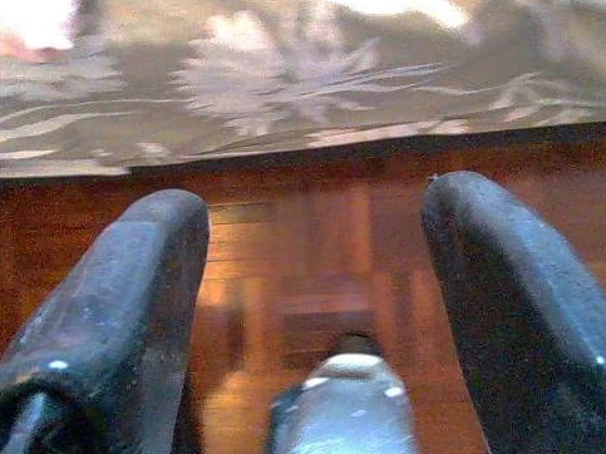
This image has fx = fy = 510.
Query: Along the viewing direction, how far away is point (561, 44)?
Result: 36.8 cm
Query: Camera-to-point (385, 94) range?
Result: 42.6 cm
Query: Length of the straight line joining point (296, 351) and point (385, 94)?
Result: 41.0 cm
Query: Which is closer: point (240, 393), point (255, 42)?
Result: point (255, 42)
Query: Distance from point (295, 26) to point (112, 146)?
Result: 25.2 cm
Query: At what distance from the camera does point (295, 26) appear?
Result: 32.6 cm
Query: Guess how far point (296, 351) is from the lens.
Result: 70.4 cm
Query: What's the range from the camera to point (112, 146)?
Result: 49.1 cm
